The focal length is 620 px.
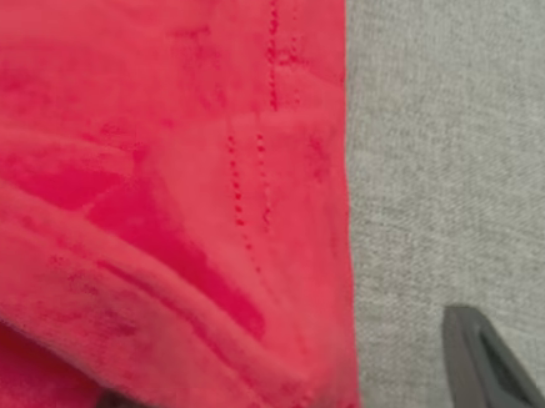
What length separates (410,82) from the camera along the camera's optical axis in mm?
155

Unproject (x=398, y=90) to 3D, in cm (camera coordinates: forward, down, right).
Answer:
(15.2, -2.7, 3.0)

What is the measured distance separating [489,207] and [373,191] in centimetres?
2.6

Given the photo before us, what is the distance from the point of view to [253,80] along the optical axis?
132 mm

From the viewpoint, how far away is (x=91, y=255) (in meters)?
0.080

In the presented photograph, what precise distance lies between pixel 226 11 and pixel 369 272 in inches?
2.64

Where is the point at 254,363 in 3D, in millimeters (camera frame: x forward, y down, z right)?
(81, 21, -2)

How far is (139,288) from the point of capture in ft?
0.262

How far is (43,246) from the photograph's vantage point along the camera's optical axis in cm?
7.9

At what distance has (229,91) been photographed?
13.0cm

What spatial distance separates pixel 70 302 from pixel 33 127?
1.84 inches

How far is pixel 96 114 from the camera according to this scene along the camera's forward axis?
120mm

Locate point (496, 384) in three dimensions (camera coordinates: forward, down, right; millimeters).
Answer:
(83, 25, 31)

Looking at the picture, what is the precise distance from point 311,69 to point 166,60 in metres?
0.031

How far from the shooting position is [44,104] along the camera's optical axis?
118 mm

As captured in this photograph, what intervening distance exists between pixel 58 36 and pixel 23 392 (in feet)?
0.240

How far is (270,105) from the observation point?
12.8 centimetres
